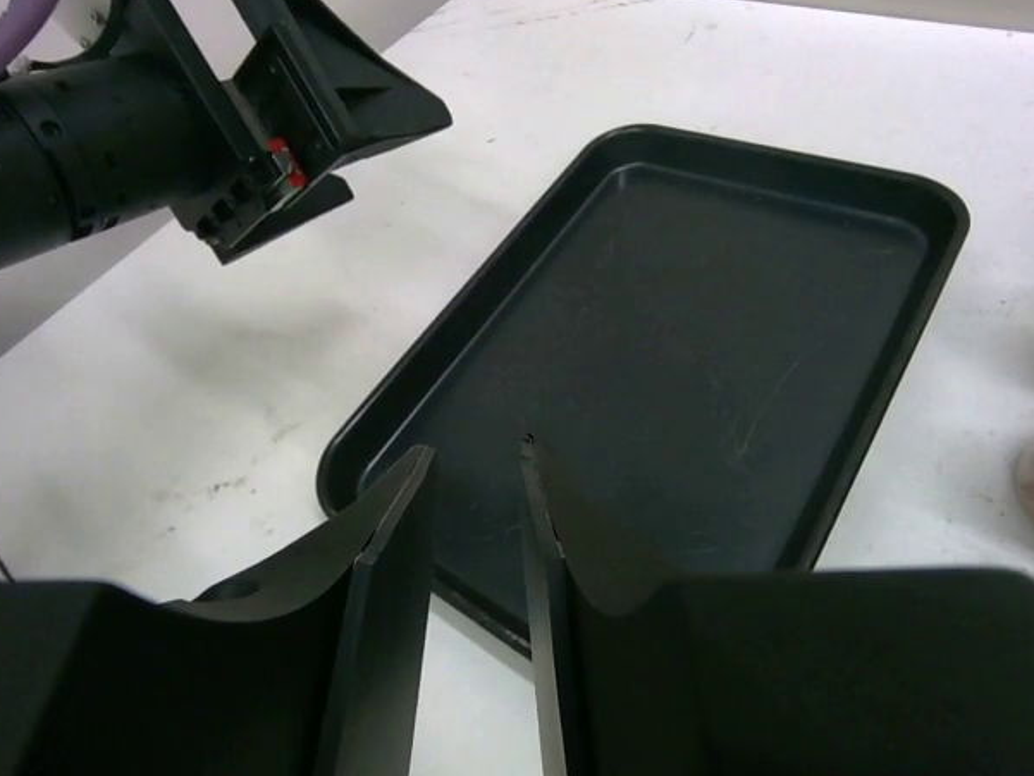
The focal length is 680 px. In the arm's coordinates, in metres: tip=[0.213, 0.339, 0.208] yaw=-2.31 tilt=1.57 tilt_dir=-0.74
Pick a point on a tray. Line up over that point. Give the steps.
Tray: pixel (721, 296)
Spot straight below the gripper: (597, 688)
Offset right in the picture ~ 0.096 m
Offset up in the picture ~ 0.208 m
Picture right, in the arm's axes = (cos(yaw), sin(yaw)) = (cos(-2.31), sin(-2.31)) = (-0.674, -0.739)
Picture up, in the arm's axes = (-sin(yaw), cos(yaw)) = (0.739, -0.674)
Move = offset right * picture right + offset up * picture up = 0.096 * (-0.674, -0.739) + 0.208 * (0.739, -0.674) = (0.089, -0.211) m
New position = tip + move = (0.213, 0.339) + (0.089, -0.211) = (0.302, 0.128) m
Distance to move = sqrt(0.089**2 + (-0.211)**2) = 0.229 m
Lined up to begin with (within 0.02 m)? 0.229 >= 0.02, so no
